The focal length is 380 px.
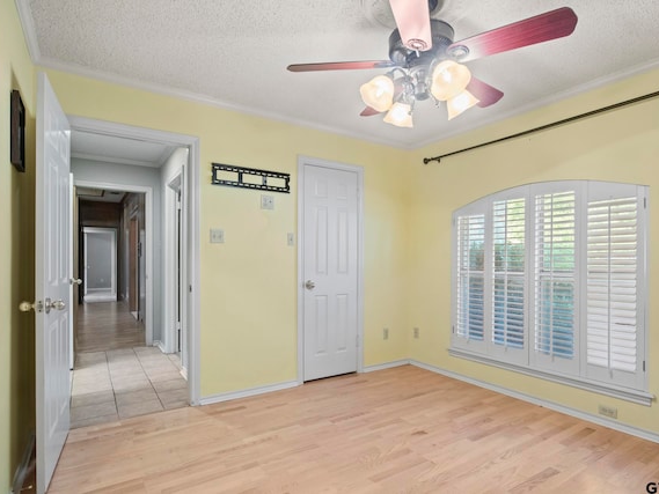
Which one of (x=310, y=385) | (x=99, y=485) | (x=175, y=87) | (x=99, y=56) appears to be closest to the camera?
(x=99, y=485)

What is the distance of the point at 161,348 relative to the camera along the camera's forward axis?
5057 millimetres

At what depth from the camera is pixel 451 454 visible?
233cm

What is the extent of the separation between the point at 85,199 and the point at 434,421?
949 cm

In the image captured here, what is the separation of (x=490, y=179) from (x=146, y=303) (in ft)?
15.3

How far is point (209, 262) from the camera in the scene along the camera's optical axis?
3189 mm

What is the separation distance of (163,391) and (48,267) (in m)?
1.89

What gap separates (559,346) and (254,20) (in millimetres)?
3125

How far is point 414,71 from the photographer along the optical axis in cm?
205

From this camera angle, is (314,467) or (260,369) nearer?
(314,467)

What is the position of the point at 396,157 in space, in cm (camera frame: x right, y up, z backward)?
(77, 102, -434)

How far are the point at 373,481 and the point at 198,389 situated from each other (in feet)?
5.52

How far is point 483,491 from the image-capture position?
1.97 m

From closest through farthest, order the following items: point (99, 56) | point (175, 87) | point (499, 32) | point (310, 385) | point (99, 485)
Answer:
point (499, 32), point (99, 485), point (99, 56), point (175, 87), point (310, 385)

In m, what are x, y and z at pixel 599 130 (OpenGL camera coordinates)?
(1.98, 0.86, -2.76)

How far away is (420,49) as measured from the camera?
168cm

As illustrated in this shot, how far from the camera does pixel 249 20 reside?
2107 mm

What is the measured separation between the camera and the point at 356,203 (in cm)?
403

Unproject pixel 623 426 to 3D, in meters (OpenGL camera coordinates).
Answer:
(2.04, -1.24, -2.60)

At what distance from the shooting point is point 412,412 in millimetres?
2964

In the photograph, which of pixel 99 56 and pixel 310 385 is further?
pixel 310 385

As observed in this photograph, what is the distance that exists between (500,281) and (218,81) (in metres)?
2.88
